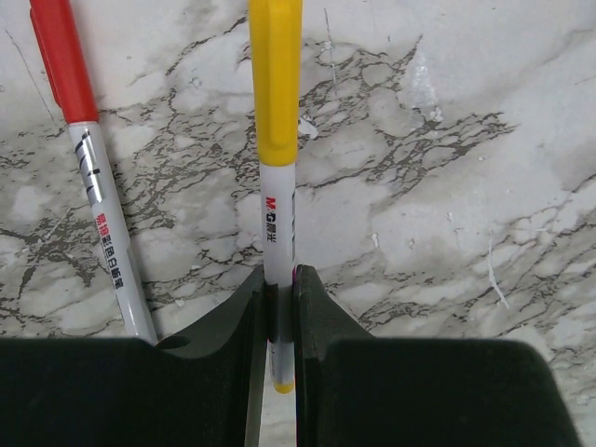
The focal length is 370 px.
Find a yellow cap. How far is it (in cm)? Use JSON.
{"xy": [275, 84], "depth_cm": 8.4}
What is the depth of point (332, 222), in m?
0.158
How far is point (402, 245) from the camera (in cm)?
16.5
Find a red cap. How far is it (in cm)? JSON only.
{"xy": [63, 56], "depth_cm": 12.1}
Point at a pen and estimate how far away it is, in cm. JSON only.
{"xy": [277, 219], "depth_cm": 10.6}
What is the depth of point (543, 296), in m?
0.183
